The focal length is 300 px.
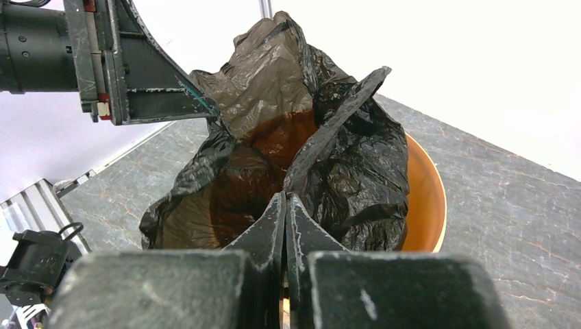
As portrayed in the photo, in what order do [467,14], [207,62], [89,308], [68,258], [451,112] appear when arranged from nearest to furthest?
1. [89,308]
2. [68,258]
3. [467,14]
4. [451,112]
5. [207,62]

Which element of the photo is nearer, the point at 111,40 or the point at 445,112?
the point at 111,40

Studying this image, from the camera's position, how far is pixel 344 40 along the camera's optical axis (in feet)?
2.51

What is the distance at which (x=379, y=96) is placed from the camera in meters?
0.74

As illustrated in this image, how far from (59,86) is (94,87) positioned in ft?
0.11

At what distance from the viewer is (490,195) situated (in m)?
0.54

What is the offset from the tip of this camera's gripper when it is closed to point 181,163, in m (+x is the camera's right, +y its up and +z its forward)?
(-0.240, 0.021, 0.512)

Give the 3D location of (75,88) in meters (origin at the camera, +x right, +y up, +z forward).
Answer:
(-0.156, 0.056, 0.214)

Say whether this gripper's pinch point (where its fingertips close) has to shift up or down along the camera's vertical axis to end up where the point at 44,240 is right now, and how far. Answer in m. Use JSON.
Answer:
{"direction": "down", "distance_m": 0.090}

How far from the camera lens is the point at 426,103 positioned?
702 millimetres

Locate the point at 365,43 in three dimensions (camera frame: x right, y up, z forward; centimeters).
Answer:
(18.8, 30.0, 72.5)

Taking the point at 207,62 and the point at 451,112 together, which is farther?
the point at 207,62

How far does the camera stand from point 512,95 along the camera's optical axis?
0.56 m

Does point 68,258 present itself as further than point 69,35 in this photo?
Yes

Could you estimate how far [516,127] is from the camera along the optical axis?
23.35 inches

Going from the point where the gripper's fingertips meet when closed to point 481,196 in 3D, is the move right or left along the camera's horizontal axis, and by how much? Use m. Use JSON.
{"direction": "right", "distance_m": 0.359}

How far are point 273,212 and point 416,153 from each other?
0.802 feet

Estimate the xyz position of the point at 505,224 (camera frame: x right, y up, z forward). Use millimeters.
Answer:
(374, -102, 506)

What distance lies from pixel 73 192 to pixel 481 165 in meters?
0.86

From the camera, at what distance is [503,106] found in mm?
587

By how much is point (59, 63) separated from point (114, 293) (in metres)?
0.23

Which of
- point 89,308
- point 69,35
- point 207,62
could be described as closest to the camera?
point 89,308

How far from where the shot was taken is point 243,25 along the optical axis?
2.814 feet

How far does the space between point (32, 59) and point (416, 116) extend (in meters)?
0.68

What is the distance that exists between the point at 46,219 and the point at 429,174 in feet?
2.34

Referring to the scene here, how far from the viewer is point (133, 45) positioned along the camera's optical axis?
0.687 ft

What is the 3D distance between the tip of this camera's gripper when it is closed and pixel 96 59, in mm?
163
